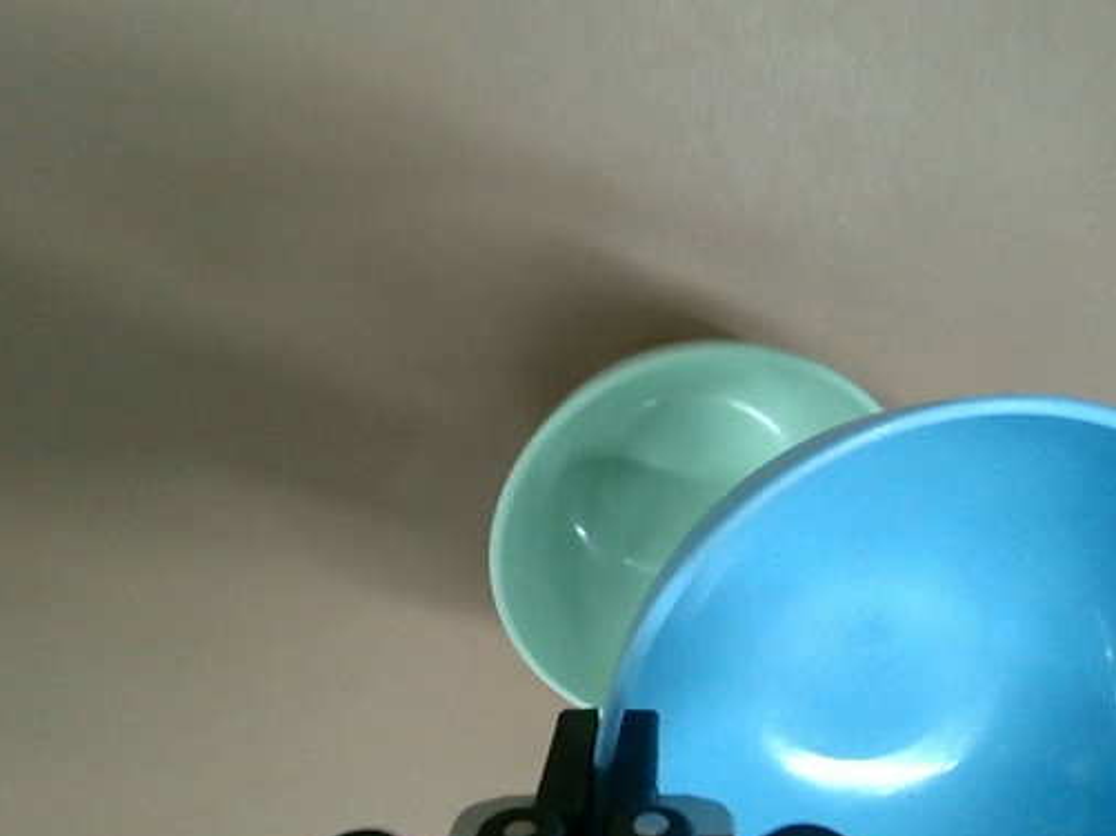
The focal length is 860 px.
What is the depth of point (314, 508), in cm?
29.9
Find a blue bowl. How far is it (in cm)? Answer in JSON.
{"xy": [999, 641], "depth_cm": 18.1}
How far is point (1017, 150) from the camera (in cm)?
28.4
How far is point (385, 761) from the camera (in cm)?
34.7
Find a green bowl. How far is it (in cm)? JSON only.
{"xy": [648, 445], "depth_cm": 29.9}
